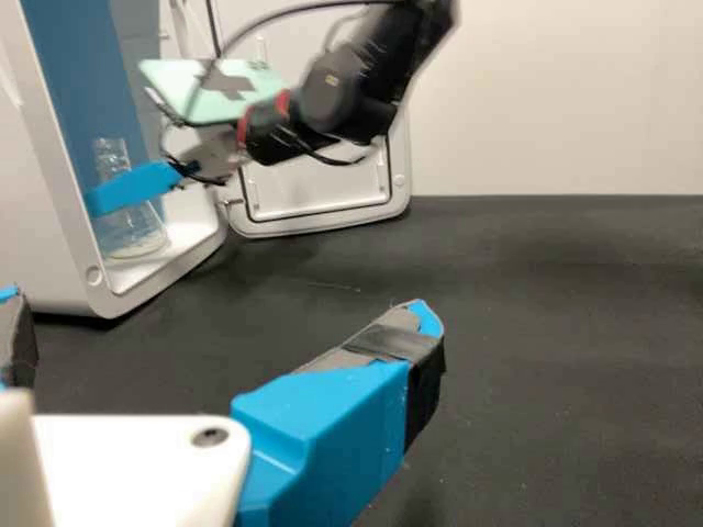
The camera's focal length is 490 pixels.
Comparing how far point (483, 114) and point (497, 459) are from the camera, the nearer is point (497, 459).
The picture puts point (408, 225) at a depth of 708mm.
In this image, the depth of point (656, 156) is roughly 722mm.
